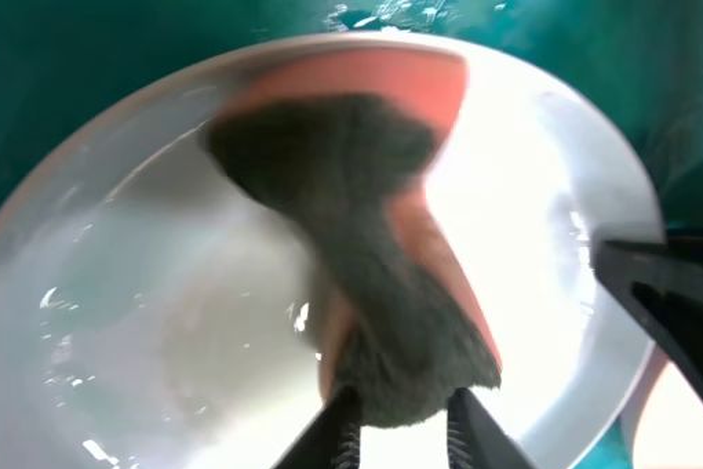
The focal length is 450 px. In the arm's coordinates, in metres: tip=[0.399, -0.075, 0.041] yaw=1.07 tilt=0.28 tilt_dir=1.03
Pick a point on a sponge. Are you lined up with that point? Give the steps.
Sponge: at (375, 262)
Going straight down, the gripper lands at: (373, 332)
Gap right in the image ≈ 0.002 m
Gap up in the image ≈ 0.015 m
Image right, in the arm's axes = (cos(yaw), sin(yaw)) = (cos(1.07), sin(1.07)) = (0.480, 0.877)
Image up, in the arm's axes = (-sin(yaw), cos(yaw)) = (-0.877, 0.480)
Move = gap right × image right + gap up × image up = 0.002 × (0.480, 0.877) + 0.015 × (-0.877, 0.480) = (-0.012, 0.009) m
New position = tip + move = (0.399, -0.075) + (-0.012, 0.009) = (0.387, -0.066) m
Length of the move = √((-0.012)² + 0.009²) = 0.015 m
Lined up (within 0.02 m)? 0.015 < 0.02, so yes
